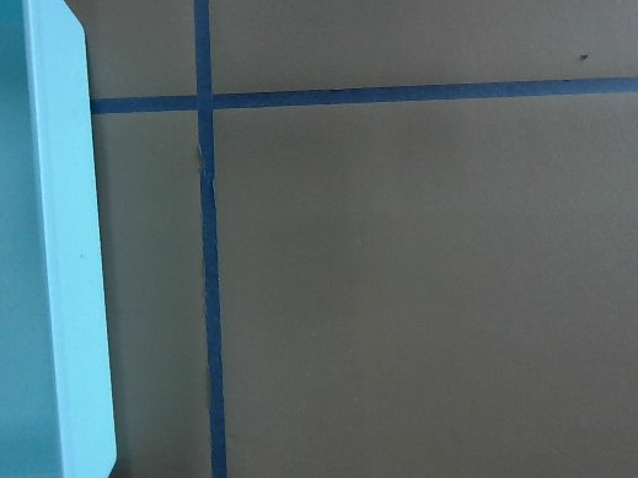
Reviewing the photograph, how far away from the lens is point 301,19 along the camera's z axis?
38.3cm

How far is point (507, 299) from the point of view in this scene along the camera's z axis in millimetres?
396

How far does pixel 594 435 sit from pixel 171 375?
0.294 meters

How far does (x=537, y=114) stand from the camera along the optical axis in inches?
15.43

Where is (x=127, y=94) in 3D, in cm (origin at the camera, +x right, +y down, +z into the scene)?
(-13.0, -9.9, 38.0)

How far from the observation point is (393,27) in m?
0.386

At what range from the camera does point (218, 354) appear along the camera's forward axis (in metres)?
0.389

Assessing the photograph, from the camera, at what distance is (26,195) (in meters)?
0.377

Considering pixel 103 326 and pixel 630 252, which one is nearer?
pixel 103 326

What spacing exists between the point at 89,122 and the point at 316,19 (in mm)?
168

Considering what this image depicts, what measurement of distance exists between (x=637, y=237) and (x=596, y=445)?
14.6cm

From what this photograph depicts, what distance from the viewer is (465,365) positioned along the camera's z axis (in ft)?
1.299

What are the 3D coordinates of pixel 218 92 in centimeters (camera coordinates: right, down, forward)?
(-6.9, -10.0, 38.3)

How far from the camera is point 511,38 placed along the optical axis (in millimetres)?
389

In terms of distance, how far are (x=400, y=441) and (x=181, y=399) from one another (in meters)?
0.152

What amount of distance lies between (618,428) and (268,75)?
0.343 meters

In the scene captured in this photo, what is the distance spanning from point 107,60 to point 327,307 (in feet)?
0.738

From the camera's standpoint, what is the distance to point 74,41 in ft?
1.147

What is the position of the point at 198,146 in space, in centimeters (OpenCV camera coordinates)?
(-8.2, -6.3, 38.4)
